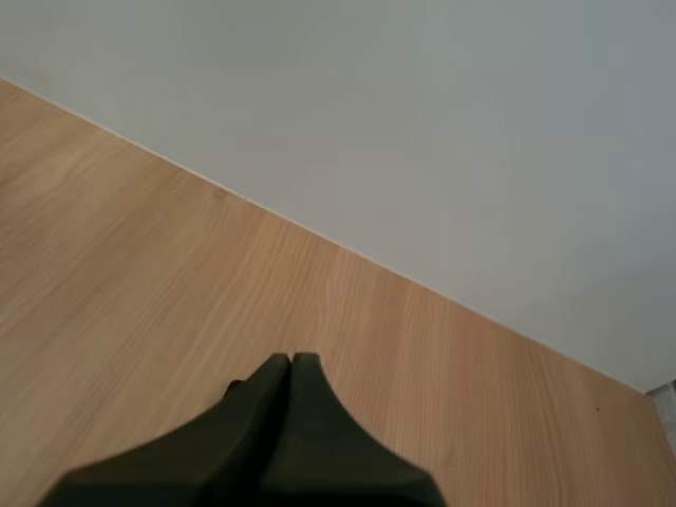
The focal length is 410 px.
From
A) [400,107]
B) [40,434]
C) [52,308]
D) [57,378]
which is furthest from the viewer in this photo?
[400,107]

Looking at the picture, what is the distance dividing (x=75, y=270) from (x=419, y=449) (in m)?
0.294

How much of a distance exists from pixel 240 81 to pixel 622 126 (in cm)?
29.2

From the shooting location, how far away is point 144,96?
0.366 m

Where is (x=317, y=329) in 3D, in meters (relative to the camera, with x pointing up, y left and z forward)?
(-0.061, 0.020, 0.352)

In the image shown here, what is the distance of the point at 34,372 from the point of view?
0.248 m

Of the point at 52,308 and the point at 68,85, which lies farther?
the point at 68,85

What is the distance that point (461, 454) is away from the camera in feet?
1.087

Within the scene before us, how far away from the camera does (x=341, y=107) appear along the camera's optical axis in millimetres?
329

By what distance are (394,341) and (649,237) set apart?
235mm

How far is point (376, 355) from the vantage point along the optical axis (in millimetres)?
360

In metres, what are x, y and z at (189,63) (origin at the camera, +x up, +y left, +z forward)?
(0.160, 0.124, 0.334)

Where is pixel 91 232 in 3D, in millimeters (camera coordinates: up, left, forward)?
(20, 198, 323)

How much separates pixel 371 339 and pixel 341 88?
0.700 ft

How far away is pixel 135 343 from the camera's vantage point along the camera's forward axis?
283mm

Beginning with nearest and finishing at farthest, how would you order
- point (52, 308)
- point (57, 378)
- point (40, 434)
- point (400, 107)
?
point (40, 434)
point (57, 378)
point (52, 308)
point (400, 107)

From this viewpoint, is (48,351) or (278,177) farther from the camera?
(278,177)

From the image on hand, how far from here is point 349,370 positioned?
339mm

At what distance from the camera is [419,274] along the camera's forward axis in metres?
0.431

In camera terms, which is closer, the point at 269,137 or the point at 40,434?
the point at 40,434

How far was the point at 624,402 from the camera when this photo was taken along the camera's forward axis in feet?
1.492

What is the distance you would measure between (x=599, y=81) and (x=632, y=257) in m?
0.169

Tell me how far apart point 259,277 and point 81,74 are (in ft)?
0.800
